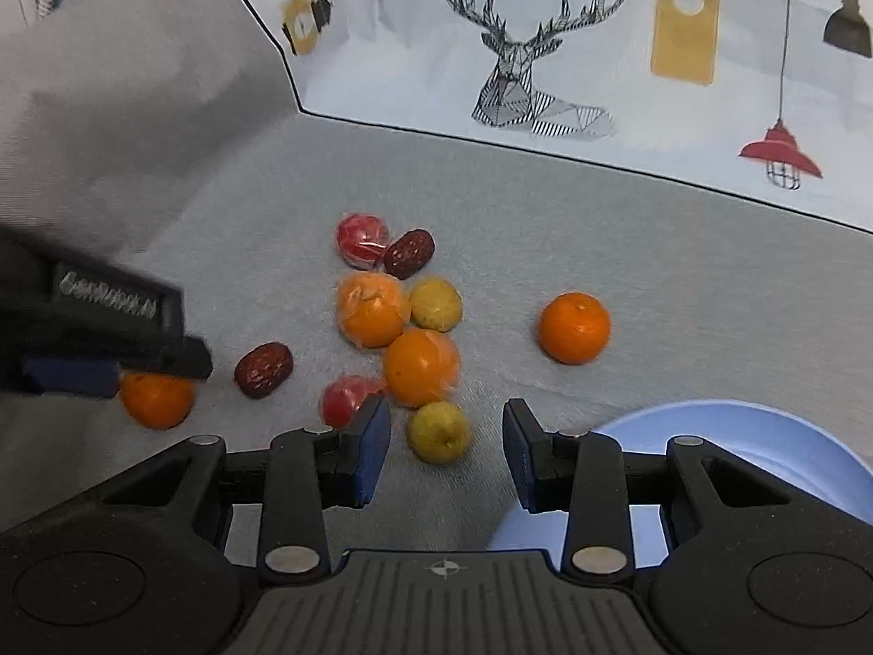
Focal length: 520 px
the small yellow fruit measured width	2.8 centimeters.
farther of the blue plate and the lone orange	The lone orange.
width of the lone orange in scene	3.8 centimeters.
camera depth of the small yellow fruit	21.4 centimeters.
